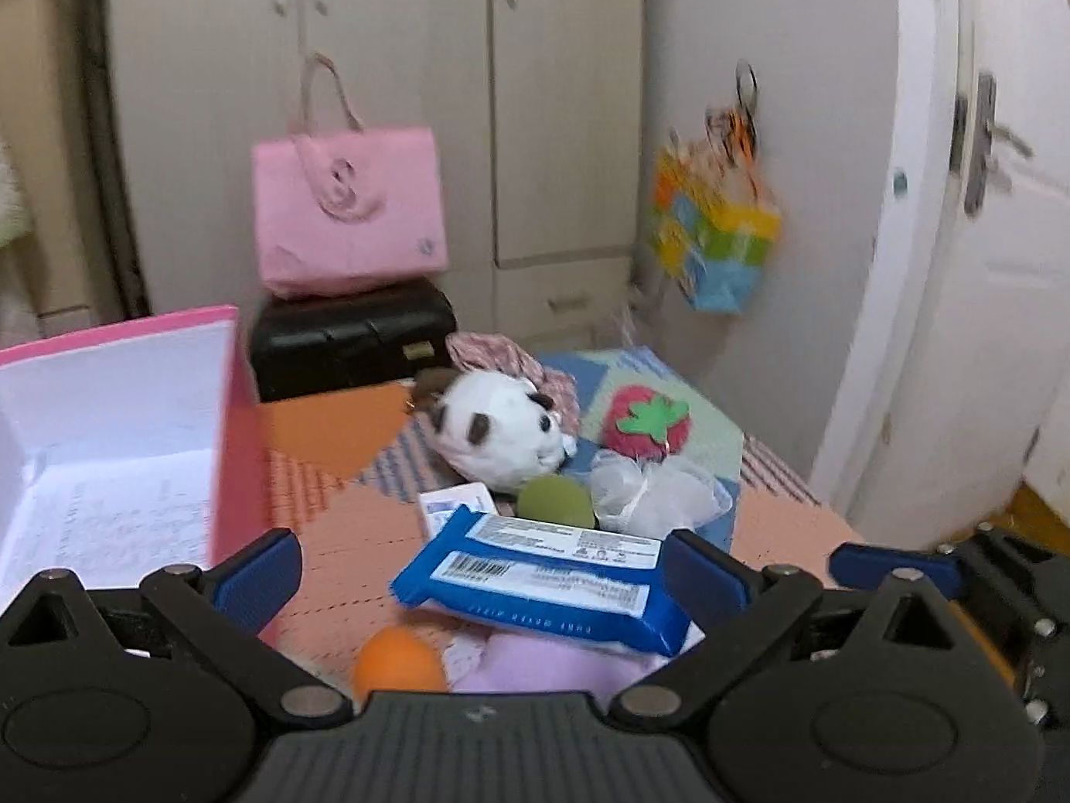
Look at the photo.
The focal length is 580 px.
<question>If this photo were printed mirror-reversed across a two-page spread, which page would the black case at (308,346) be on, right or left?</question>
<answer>Right.</answer>
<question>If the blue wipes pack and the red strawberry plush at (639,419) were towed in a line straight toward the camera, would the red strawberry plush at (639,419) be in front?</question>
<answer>No.</answer>
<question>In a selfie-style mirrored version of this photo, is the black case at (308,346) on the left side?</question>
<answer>No.</answer>
